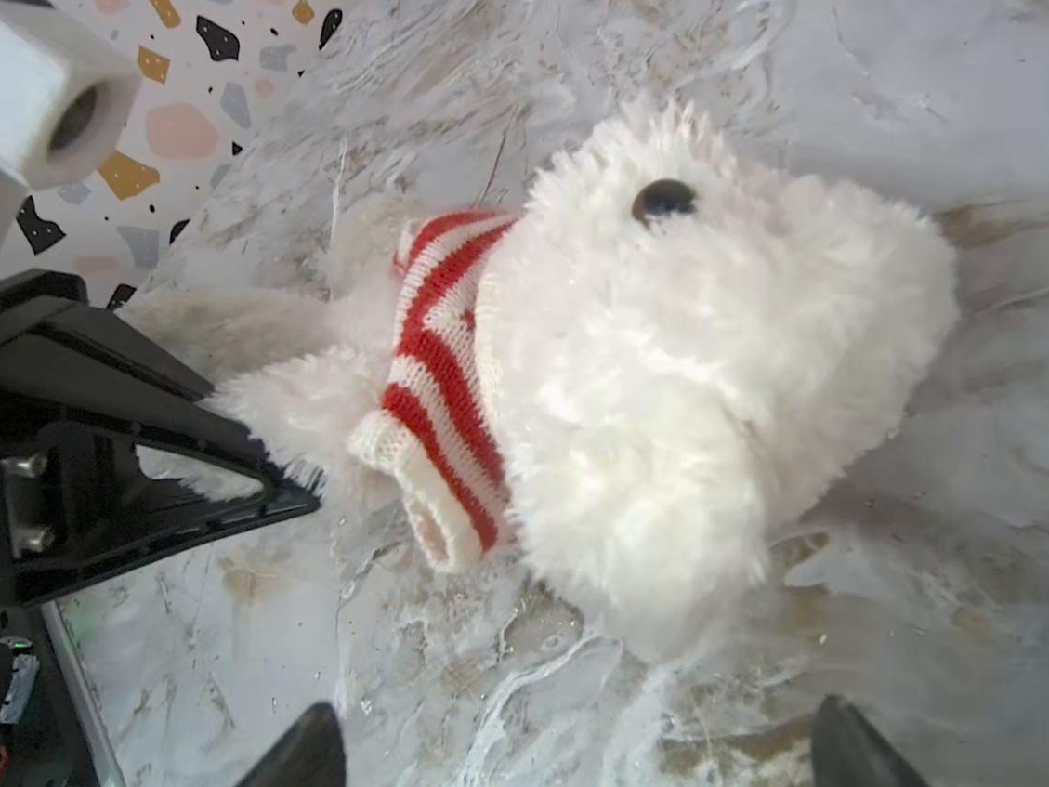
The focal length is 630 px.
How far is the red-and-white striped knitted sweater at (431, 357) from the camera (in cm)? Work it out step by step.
Physical size ≈ 9.8 cm
Opposite edges: (426, 556), (435, 217)
Size in the image = √((435 - 426)² + (556 - 217)²) = 339 px
Depth = focal length · physical size / size in the image = 630 · 9.8 / 339 = 18.2 cm
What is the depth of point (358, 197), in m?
0.46
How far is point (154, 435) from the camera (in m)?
0.17
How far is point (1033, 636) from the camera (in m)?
0.18
